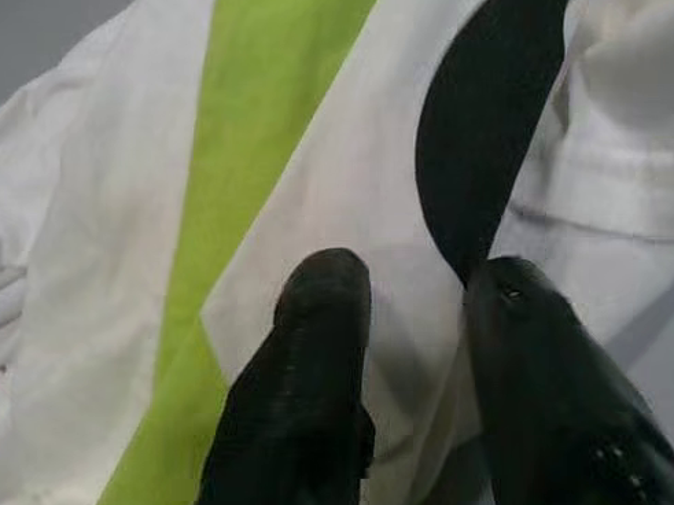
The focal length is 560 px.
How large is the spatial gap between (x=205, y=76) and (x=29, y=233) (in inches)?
3.97

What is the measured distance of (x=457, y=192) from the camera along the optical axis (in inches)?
4.22

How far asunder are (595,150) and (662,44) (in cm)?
2.2

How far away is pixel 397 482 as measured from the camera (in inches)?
3.88

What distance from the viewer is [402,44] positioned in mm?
116

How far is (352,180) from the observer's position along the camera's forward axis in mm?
112

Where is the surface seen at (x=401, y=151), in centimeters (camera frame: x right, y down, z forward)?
(1.3, -2.0, 11.1)

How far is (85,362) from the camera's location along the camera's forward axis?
145 millimetres

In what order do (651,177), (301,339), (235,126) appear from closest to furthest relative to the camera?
(301,339)
(651,177)
(235,126)

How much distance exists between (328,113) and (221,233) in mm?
36

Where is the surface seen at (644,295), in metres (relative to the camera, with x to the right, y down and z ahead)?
(0.058, 0.008, 0.101)

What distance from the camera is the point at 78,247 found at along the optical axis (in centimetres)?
15.4

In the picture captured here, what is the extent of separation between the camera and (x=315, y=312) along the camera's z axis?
0.077 m

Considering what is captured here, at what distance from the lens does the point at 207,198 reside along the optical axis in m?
0.129

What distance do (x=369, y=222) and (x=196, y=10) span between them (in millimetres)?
82

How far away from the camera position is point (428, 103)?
0.113 metres

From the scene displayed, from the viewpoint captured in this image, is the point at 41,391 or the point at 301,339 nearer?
the point at 301,339

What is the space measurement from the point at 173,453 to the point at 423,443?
4.7 cm

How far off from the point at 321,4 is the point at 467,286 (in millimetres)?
74

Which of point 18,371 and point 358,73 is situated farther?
point 18,371

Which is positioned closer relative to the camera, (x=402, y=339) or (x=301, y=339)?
(x=301, y=339)

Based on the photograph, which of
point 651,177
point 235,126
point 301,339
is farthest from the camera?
point 235,126

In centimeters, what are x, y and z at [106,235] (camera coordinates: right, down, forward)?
(-6.1, -0.4, 15.0)
